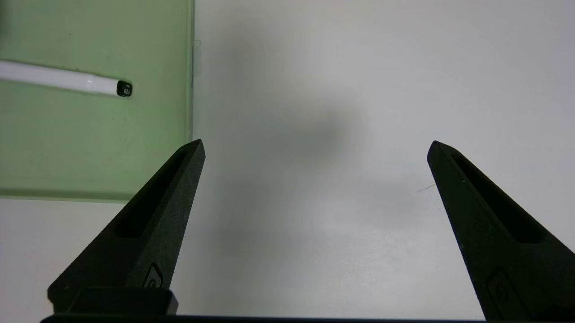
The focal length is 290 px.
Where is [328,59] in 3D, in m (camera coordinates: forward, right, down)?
(0.242, 0.032, -0.086)

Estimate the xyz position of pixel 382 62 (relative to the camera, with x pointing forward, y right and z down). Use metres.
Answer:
(0.239, 0.076, -0.083)

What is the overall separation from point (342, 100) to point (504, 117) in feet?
0.425

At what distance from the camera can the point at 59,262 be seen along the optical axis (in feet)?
0.873

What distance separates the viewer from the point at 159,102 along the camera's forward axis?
9.91 inches

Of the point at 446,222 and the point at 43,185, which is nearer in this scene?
the point at 446,222

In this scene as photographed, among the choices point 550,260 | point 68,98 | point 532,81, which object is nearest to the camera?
point 550,260

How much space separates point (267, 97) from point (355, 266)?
0.528ft

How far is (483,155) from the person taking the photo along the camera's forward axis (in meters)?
0.234

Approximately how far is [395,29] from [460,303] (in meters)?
0.233

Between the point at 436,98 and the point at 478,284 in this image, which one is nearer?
the point at 478,284

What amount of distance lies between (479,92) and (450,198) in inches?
7.14

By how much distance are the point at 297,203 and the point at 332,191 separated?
3.1 cm

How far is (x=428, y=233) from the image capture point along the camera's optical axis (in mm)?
239

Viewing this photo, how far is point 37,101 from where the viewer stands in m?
0.261

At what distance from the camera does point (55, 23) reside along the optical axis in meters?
0.256

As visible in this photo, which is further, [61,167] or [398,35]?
[61,167]

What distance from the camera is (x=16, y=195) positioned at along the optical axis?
265mm

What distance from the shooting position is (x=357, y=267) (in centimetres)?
24.4

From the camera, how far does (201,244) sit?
0.836 ft

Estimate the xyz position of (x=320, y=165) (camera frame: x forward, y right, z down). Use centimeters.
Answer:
(24.5, 2.5, 0.2)

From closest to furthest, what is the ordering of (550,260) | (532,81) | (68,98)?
(550,260), (532,81), (68,98)

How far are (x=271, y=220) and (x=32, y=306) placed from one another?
24.0 centimetres
